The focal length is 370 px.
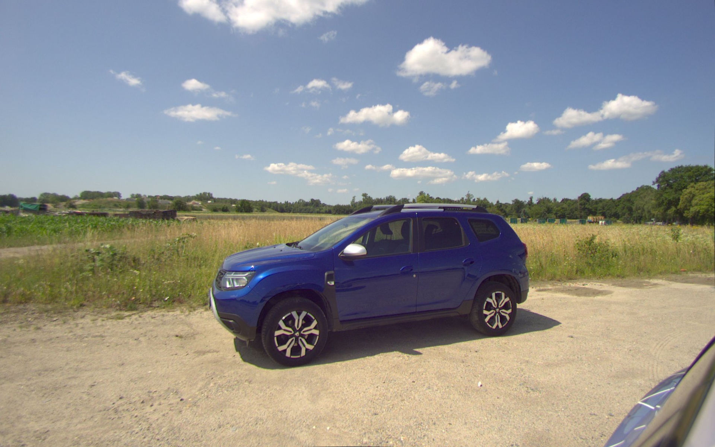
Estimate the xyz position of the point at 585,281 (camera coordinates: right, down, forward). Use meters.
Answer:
(5.91, 1.50, 9.37)

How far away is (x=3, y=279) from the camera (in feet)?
18.9

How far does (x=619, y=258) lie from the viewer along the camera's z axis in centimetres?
1142

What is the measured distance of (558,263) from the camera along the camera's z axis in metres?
10.4

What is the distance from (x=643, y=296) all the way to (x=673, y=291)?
3.39 feet

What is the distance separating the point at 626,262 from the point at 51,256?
47.1 ft

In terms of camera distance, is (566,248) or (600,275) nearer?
(600,275)

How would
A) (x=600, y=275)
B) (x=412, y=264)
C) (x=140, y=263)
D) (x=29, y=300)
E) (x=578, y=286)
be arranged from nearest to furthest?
1. (x=412, y=264)
2. (x=29, y=300)
3. (x=140, y=263)
4. (x=578, y=286)
5. (x=600, y=275)

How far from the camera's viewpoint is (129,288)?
20.1 ft

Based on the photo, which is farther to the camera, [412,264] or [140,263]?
[140,263]

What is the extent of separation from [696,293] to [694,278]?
131 inches

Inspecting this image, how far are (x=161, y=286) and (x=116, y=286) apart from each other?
914 mm

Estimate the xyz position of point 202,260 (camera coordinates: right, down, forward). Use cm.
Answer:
(-350, 92, 863)

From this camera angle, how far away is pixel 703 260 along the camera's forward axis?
11.8 metres

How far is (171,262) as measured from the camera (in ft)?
26.9

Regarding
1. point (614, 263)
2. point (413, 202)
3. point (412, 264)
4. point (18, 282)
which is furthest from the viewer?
point (614, 263)

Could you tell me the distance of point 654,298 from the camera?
726cm

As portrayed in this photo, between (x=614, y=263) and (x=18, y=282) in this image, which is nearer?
(x=18, y=282)

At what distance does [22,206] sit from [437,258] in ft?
225

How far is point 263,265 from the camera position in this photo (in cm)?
378

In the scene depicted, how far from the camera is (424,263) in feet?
14.5

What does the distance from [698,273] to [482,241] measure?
33.9ft

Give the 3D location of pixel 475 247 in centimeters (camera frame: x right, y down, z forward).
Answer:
(157, 35, 473)
